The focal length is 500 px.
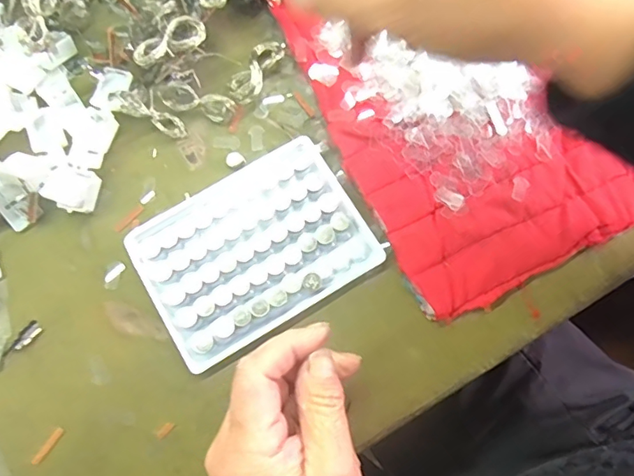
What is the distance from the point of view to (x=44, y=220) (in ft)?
1.023

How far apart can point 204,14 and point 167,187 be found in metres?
0.112

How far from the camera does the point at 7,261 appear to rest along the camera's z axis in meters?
0.305

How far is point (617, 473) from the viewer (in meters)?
0.180

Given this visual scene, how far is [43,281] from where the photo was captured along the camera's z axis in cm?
30.2

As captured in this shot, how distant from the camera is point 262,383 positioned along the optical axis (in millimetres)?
215

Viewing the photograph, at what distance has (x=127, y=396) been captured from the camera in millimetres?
282

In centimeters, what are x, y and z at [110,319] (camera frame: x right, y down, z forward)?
(-12.1, 4.8, 29.4)

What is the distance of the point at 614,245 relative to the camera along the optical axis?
1.004 ft

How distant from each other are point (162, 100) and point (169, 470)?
0.724ft

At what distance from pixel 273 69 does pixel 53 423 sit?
25.3cm

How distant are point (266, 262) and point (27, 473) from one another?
0.563 ft

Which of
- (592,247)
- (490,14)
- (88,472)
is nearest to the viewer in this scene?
(490,14)

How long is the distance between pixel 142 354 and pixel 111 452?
2.11 inches

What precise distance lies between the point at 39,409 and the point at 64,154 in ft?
0.498

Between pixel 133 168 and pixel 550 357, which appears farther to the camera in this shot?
pixel 550 357

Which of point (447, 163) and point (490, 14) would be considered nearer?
point (490, 14)

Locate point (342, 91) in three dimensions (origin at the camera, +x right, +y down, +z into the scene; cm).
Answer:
(1.7, -9.5, 32.4)

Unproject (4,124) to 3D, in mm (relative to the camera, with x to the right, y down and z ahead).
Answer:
(-195, -71, 313)

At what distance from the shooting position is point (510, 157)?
314 mm

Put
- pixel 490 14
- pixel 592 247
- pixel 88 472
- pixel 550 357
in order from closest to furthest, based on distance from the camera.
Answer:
pixel 490 14 → pixel 88 472 → pixel 592 247 → pixel 550 357

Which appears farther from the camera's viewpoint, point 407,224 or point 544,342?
point 544,342

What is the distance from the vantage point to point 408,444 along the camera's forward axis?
0.377 meters
